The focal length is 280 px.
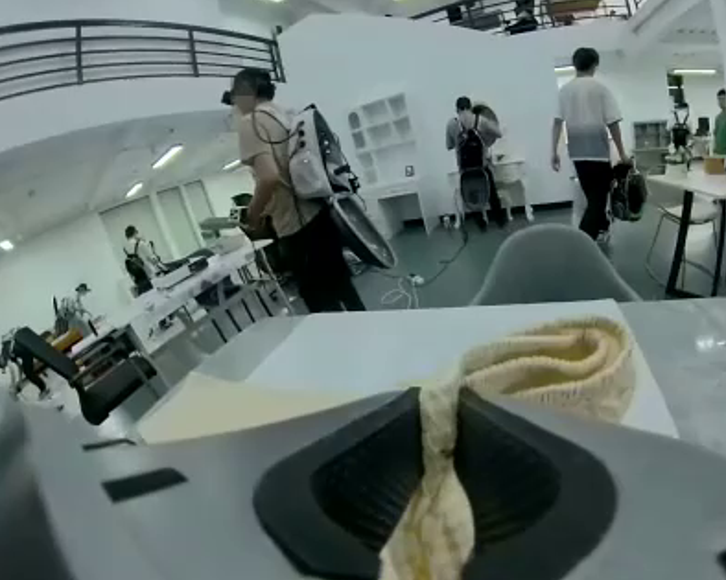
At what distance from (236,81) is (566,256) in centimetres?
153.9

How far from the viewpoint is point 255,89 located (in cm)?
108.7

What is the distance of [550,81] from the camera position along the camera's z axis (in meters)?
2.181

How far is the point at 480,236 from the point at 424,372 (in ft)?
9.143

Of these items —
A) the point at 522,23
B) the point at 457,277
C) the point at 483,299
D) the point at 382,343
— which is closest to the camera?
the point at 382,343

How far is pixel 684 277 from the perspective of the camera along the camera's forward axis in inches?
40.97

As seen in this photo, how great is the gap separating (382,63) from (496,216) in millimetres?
2578

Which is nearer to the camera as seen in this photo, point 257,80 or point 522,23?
point 257,80

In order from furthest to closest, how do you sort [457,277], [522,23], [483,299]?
[522,23]
[457,277]
[483,299]

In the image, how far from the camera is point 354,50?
3.072 m

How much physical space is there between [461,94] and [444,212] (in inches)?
62.86

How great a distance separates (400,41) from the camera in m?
2.745

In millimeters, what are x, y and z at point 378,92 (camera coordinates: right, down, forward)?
(86, -2638, 3226)

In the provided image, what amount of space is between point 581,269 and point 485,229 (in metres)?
2.652

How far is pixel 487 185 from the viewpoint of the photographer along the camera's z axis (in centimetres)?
250.8

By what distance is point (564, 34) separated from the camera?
91.39 inches

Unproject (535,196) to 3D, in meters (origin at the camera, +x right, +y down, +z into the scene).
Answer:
(2.153, -1.182, 2.921)

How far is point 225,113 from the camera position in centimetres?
339.8

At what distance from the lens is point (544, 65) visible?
2118 mm

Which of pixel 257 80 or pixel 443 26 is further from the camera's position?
pixel 443 26

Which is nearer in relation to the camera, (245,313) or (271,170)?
(271,170)

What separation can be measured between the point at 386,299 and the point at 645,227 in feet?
8.683

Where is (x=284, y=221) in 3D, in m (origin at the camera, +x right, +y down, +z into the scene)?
(-0.375, -0.312, 1.310)
